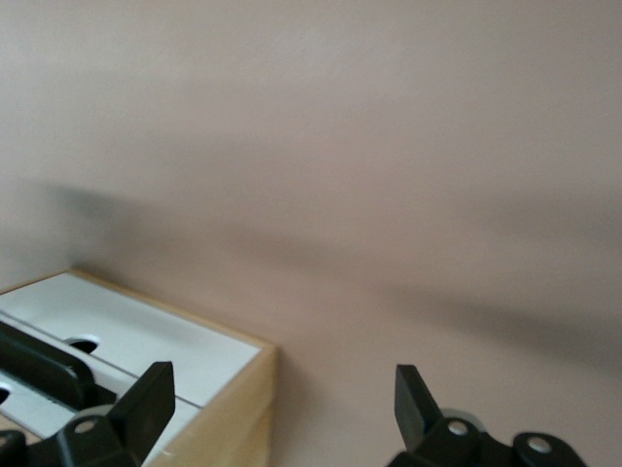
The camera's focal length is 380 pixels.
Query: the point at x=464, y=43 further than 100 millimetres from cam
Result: Yep
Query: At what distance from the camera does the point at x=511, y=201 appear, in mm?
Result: Roughly 279 millimetres
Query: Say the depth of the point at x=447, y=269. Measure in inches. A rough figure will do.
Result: Roughly 12 inches
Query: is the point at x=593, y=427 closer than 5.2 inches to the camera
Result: Nope
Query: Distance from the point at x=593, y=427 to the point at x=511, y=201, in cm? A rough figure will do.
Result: Roughly 20 centimetres
